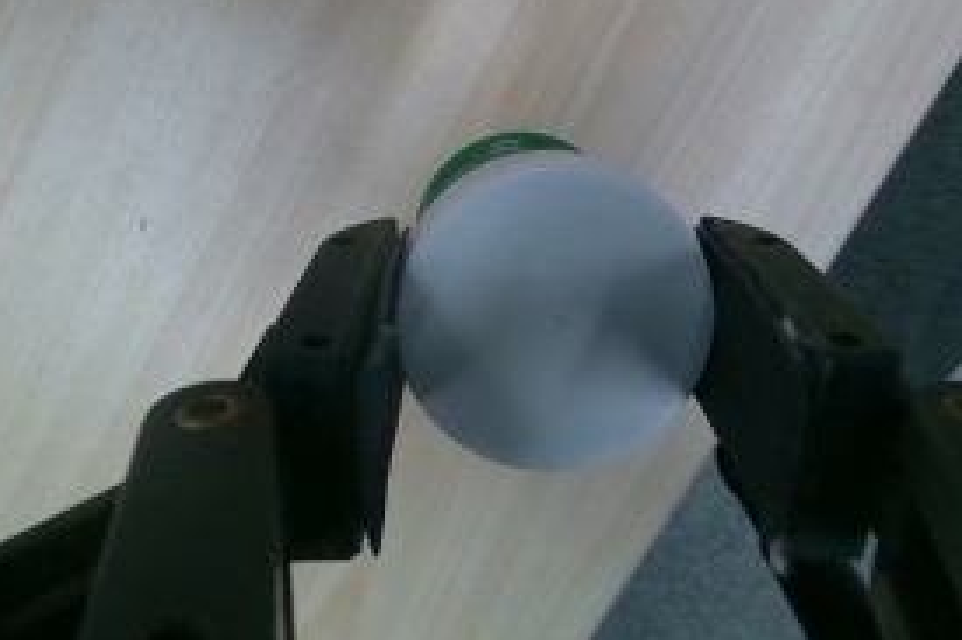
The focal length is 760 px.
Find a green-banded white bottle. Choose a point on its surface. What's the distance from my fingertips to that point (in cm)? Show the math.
Where the fingertips would meet: at (540, 281), depth ≈ 11.4 cm
Green-banded white bottle: at (557, 313), depth ≈ 9.3 cm
Ahead = object depth - fingertip depth = 9.3 - 11.4 = -2.1 cm
Right of the fingertips ≈ 0.0 cm
Down from the fingertips ≈ 0.3 cm
Distance = sqrt(ahead^2 + right^2 + down^2) = sqrt((-2.1)^2 + 0.0^2 + 0.3^2) = 2.1 cm
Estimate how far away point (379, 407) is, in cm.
8.3
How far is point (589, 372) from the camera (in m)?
0.095
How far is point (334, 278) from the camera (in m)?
0.089
